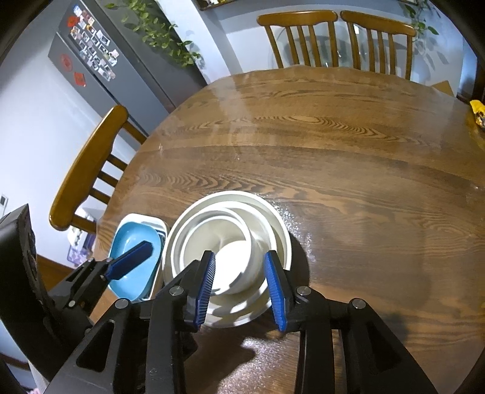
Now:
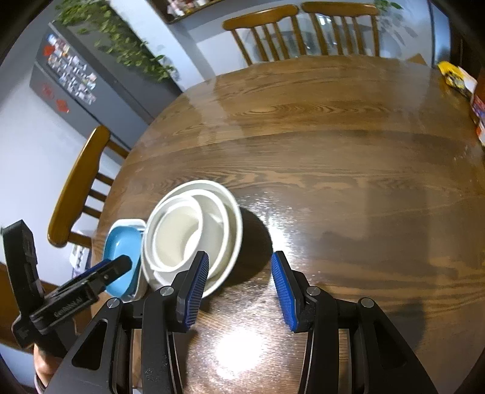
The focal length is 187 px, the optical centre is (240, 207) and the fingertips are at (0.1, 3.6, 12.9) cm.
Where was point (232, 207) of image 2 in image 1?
[278, 226]
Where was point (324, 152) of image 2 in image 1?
[367, 178]
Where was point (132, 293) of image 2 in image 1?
[146, 296]
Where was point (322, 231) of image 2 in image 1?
[358, 262]
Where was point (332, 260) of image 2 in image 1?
[362, 291]
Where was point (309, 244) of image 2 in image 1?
[344, 274]
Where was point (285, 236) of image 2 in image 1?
[323, 263]
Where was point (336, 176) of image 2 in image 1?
[376, 207]
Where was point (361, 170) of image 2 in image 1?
[400, 204]
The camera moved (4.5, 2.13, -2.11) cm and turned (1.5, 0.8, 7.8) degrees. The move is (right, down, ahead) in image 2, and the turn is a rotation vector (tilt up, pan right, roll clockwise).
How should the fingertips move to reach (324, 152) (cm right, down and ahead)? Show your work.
Match in image 1: (367, 178)
Lens distortion: too large to triangulate
Depth ≈ 23.6 cm
Right of the camera ≈ 11.7 cm
Down from the camera ≈ -7.7 cm
Offset = (right, down, depth) - fingertips = (11.7, -7.7, 23.6) - (0.1, 3.6, 12.9) = (11.6, -11.3, 10.7) cm
Is that point where the fingertips would close? no
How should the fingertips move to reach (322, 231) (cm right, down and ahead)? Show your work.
Match in image 1: (358, 262)
Lens distortion: too large to triangulate
Depth ≈ 19.6 cm
Right of the camera ≈ 9.2 cm
Down from the camera ≈ 2.7 cm
Offset = (right, down, depth) - fingertips = (9.2, 2.7, 19.6) - (0.1, 3.6, 12.9) = (9.1, -0.9, 6.7) cm
Is that point where the fingertips would close? no
